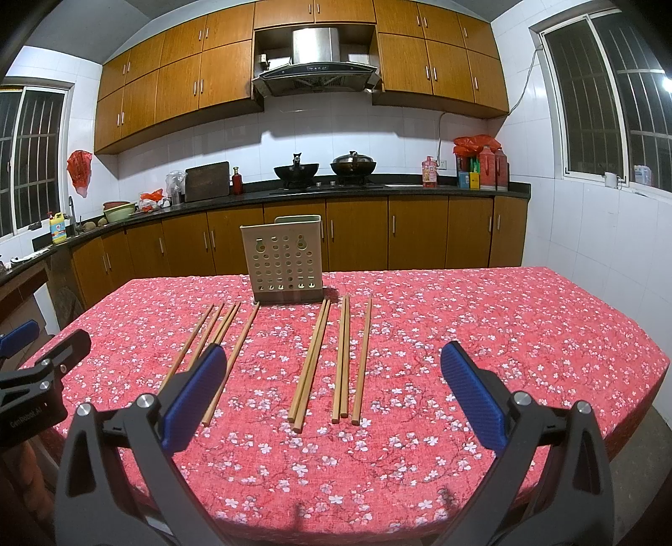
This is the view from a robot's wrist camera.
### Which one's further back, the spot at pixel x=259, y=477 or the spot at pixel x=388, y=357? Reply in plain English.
Ranking the spot at pixel x=259, y=477 and the spot at pixel x=388, y=357 by depth, the farther comes out as the spot at pixel x=388, y=357.

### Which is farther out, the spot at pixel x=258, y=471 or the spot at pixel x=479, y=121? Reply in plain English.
In terms of distance to the camera, between the spot at pixel x=258, y=471 and the spot at pixel x=479, y=121 the larger belongs to the spot at pixel x=479, y=121.

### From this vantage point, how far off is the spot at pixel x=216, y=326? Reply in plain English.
From the look of it, the spot at pixel x=216, y=326 is 385 mm from the camera.

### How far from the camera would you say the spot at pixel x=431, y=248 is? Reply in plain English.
The spot at pixel x=431, y=248 lies at roughly 1648 mm from the camera.

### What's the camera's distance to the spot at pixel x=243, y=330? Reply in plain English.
The spot at pixel x=243, y=330 sits 364 mm from the camera.

